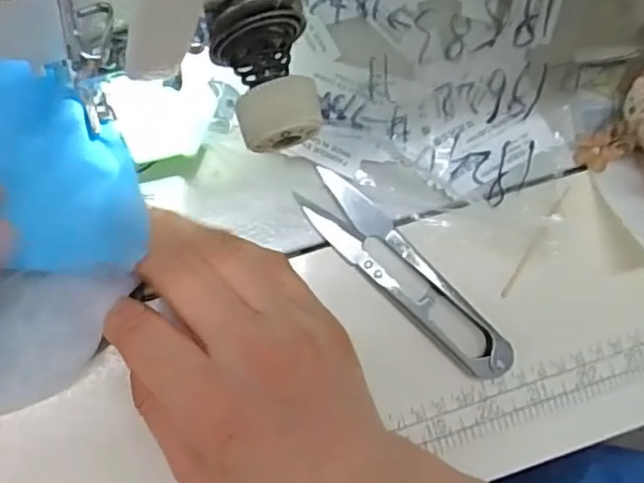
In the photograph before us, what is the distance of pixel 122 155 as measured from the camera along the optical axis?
0.25 m

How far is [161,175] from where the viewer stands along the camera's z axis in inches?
10.47

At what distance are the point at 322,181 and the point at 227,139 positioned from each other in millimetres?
47

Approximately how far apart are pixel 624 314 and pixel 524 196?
0.07 m

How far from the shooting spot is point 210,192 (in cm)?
27.1

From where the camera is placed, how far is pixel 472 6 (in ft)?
1.03

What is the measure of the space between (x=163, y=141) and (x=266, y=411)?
126 millimetres

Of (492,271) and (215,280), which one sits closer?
(215,280)

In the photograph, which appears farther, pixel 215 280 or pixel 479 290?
pixel 479 290

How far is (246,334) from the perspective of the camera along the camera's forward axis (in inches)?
8.29

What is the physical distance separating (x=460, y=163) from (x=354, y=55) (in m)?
0.07

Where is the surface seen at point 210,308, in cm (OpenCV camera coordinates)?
(-4.0, 2.4, 21.2)

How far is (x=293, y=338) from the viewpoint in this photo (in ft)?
0.72

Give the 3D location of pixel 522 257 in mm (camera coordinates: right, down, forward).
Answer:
(89, 9, 305)

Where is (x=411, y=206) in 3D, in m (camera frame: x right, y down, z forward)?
(0.038, -0.014, 0.294)

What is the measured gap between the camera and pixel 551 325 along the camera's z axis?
30.3 cm

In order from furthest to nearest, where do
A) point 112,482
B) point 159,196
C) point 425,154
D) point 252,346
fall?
1. point 425,154
2. point 159,196
3. point 112,482
4. point 252,346

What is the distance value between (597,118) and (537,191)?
0.160 ft

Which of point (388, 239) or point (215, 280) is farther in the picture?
point (388, 239)

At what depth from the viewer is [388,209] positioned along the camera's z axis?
0.29m

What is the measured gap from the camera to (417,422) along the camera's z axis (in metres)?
0.28

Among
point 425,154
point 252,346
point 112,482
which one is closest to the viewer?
point 252,346

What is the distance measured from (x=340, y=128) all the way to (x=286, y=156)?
0.089ft
